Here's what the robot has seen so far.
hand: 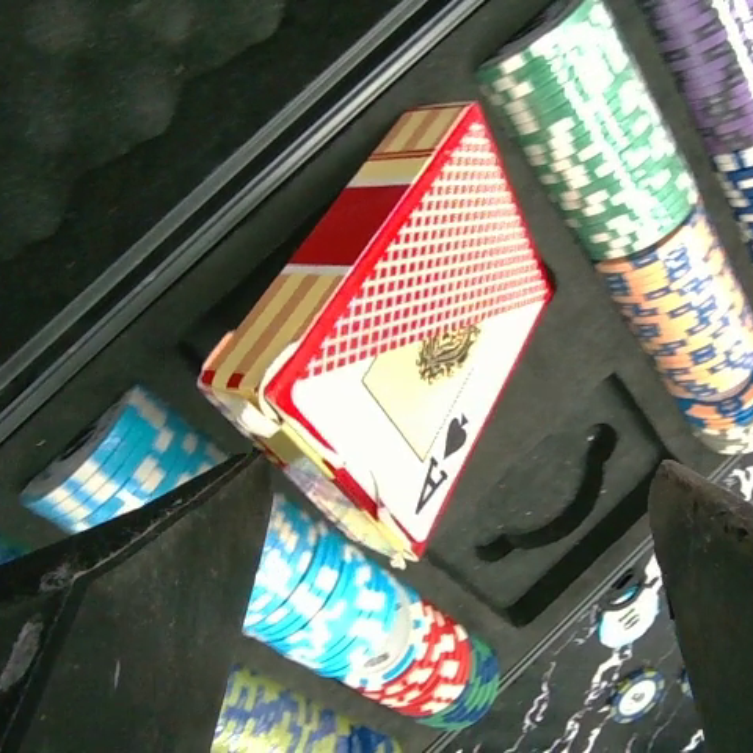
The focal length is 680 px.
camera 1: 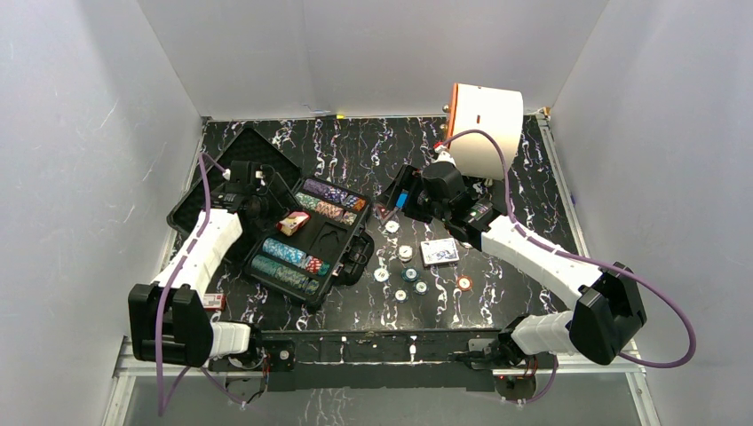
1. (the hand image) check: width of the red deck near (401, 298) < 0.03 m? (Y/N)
N.
